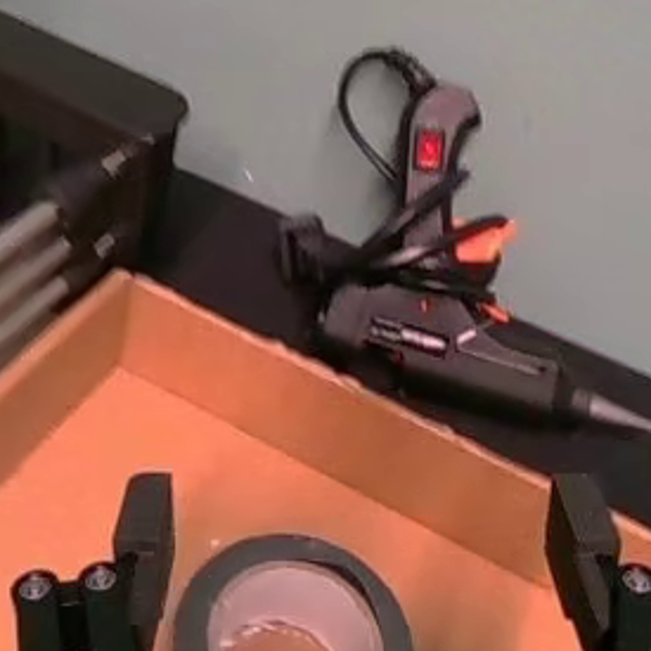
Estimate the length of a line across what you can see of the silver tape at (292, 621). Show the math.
Physical size ≈ 5.5 cm
Edges: (177, 635), (397, 602)
Apparent size = sqrt((397 - 177)^2 + (635 - 602)^2) = 222 px
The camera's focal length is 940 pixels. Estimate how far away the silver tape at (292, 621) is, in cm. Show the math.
Distance from the camera = focal length * physical size / apparent size = 940 * 5.5 / 222 = 23.3 cm
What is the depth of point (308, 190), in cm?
39.6
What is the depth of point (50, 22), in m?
0.412
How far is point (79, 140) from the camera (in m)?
0.287
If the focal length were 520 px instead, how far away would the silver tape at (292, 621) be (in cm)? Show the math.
Distance from the camera = focal length * physical size / apparent size = 520 * 5.5 / 222 = 12.9 cm
